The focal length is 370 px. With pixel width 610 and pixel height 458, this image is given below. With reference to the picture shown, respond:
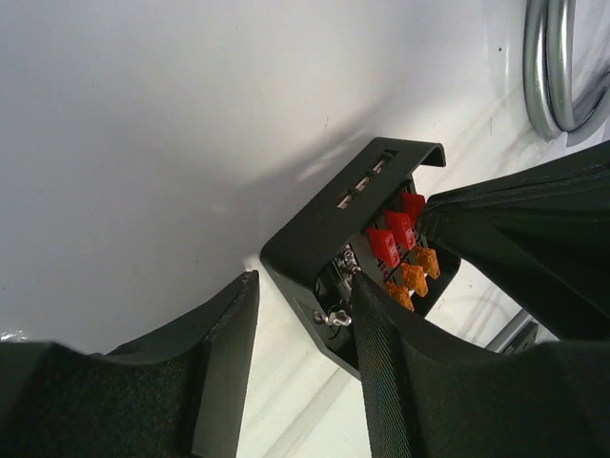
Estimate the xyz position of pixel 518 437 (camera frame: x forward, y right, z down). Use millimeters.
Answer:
(29, 17, 16)

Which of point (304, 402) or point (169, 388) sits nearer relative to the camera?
point (169, 388)

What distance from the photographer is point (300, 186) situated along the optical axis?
15.7cm

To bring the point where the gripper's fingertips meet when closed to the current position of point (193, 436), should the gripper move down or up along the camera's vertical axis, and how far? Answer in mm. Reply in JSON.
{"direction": "down", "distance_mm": 26}

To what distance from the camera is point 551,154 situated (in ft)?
1.170

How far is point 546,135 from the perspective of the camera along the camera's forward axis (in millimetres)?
308

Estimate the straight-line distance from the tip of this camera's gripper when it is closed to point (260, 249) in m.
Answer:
0.016

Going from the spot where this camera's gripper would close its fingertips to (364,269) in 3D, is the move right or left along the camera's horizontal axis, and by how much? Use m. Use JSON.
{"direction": "right", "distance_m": 0.031}

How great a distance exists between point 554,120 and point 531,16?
0.303ft

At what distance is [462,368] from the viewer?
0.131ft

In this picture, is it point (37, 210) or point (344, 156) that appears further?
point (344, 156)

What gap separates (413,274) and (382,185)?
4.9 centimetres

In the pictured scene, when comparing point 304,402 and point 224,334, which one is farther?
point 304,402

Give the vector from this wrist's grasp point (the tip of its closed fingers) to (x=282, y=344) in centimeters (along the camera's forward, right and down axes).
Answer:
(2.7, -0.5, 3.6)

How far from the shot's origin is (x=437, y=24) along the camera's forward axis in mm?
188

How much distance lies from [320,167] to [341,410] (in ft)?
0.511

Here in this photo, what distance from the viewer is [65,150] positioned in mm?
98

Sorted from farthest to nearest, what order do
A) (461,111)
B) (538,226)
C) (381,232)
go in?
(461,111) → (381,232) → (538,226)

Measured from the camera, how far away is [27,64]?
0.088m

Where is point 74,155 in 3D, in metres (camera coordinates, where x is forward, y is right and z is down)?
(0.100, -0.062, -0.020)

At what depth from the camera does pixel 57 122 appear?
9.5 centimetres

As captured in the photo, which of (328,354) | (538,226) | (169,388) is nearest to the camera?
(169,388)

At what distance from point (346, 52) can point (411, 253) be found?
94mm

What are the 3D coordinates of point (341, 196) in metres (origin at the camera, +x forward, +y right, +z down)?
(0.158, 0.015, -0.015)

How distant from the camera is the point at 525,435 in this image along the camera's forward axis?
1.13 inches

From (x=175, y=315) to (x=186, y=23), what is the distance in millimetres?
96
